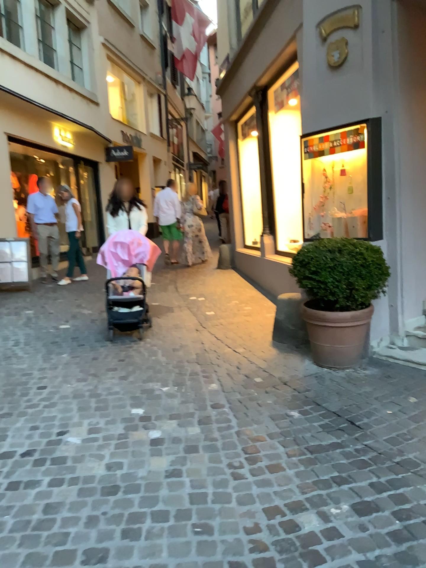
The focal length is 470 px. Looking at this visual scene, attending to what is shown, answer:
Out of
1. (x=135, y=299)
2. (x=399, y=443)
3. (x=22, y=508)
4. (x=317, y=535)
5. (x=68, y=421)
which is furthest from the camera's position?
(x=135, y=299)

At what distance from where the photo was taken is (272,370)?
3.79 m

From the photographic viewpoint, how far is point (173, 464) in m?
2.44

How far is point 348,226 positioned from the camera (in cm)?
420

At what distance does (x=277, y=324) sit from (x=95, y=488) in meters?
2.72

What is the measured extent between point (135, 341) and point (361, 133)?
284 cm

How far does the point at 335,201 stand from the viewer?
4285 millimetres

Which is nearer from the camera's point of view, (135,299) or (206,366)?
(206,366)

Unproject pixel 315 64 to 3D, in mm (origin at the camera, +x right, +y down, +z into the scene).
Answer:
(919, -1905, 4207)

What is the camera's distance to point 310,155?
4.37 m

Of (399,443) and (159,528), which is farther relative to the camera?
(399,443)

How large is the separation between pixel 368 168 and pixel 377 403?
1.94m

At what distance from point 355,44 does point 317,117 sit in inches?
25.4

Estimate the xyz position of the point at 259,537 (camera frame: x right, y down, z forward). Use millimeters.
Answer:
(191, 1039, 1889)

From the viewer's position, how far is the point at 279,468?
2.38 meters

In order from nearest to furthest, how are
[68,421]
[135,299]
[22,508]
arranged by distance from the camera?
[22,508] → [68,421] → [135,299]

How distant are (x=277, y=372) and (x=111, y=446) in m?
1.54

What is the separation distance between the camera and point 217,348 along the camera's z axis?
4.42 m

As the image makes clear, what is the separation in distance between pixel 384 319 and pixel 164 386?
76.3 inches

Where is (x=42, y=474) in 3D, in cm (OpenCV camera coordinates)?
(-86, 100, 238)

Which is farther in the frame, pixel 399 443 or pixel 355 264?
pixel 355 264

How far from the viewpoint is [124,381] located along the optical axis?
366 centimetres

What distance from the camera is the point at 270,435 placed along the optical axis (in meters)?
2.73
